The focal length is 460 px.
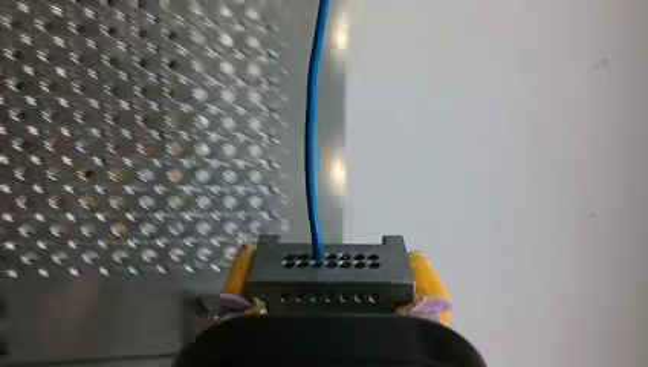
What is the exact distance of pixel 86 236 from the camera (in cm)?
33.5

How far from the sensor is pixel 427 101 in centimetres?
40.2

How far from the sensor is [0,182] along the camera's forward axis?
31.8 centimetres

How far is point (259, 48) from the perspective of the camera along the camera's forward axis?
13.67 inches

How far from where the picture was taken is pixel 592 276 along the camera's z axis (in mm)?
469

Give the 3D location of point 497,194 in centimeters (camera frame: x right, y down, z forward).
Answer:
(16.1, -0.1, 43.2)

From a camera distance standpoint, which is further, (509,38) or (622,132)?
(622,132)

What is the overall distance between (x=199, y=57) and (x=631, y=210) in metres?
0.441

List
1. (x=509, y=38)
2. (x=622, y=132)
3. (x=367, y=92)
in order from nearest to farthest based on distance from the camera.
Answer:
(x=367, y=92) < (x=509, y=38) < (x=622, y=132)

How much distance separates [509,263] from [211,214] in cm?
28.5

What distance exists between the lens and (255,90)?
35.1 centimetres

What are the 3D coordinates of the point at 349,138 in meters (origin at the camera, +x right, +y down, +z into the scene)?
(0.020, -0.049, 0.388)

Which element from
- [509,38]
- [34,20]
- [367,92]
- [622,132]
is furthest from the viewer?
[622,132]

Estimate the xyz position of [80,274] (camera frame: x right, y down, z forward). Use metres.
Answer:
(-0.180, 0.057, 0.338)

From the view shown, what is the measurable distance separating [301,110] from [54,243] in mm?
205

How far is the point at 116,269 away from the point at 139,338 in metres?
0.057

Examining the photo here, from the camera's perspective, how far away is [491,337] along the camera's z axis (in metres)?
0.456

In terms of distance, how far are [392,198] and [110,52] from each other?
0.247 m

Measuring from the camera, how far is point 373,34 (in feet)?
1.254

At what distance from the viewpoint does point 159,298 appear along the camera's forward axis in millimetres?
353

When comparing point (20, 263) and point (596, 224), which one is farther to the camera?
point (596, 224)

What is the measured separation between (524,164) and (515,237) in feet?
0.231

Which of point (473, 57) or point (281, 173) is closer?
point (281, 173)
